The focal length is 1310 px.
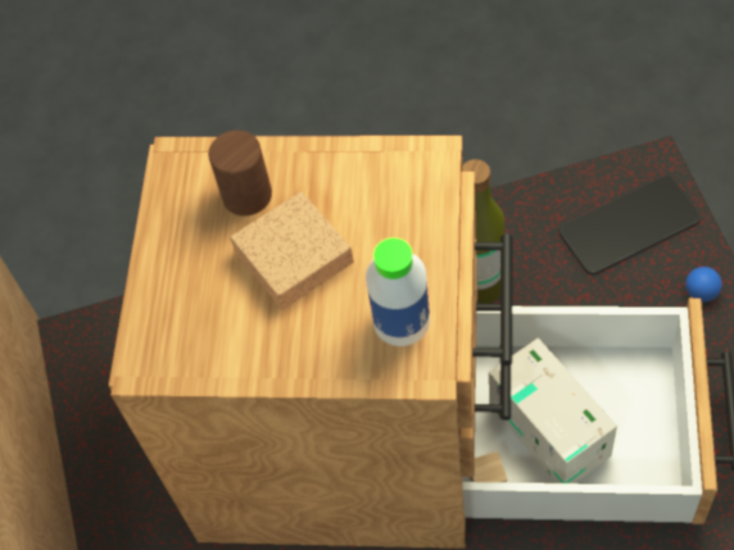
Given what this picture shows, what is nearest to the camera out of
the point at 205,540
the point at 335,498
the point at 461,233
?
the point at 461,233

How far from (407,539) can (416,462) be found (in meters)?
0.21

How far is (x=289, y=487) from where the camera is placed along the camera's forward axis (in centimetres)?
125.4

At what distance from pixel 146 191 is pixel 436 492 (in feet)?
1.29

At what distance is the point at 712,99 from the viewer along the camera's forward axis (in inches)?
94.14

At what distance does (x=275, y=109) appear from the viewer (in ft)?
8.09

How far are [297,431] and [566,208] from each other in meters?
0.58

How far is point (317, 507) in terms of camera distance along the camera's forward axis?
4.250 ft

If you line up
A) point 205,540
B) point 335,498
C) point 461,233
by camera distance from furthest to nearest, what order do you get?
point 205,540, point 335,498, point 461,233

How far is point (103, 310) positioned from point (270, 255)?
50.8 centimetres

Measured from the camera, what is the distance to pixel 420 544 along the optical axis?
54.14 inches

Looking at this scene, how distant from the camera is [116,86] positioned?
99.51 inches

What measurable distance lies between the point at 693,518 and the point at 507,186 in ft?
1.56

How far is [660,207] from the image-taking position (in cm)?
156.3

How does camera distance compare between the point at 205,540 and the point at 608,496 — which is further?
the point at 205,540

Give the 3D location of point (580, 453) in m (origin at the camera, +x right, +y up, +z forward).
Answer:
(0.215, -0.180, 1.316)

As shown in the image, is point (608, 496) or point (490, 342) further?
point (490, 342)

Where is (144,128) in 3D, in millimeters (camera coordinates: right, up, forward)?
(-420, 276, 2469)

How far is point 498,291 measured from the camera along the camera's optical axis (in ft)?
4.97

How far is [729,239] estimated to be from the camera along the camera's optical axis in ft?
7.34

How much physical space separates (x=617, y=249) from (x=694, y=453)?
12.30 inches

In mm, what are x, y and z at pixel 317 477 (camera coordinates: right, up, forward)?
(-46, -190, 1227)
